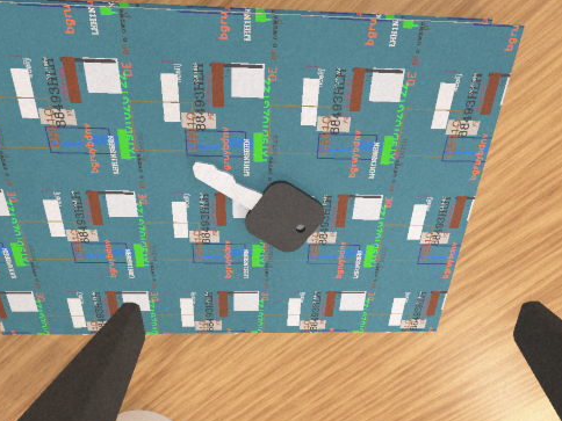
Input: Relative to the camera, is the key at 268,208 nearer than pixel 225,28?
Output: no
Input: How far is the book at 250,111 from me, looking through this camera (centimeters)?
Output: 16.1 centimeters
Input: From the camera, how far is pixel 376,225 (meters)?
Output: 0.188 meters
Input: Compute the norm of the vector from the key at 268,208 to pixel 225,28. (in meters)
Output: 0.069 meters
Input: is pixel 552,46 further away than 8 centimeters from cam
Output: yes
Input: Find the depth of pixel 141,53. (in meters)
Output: 0.150 meters
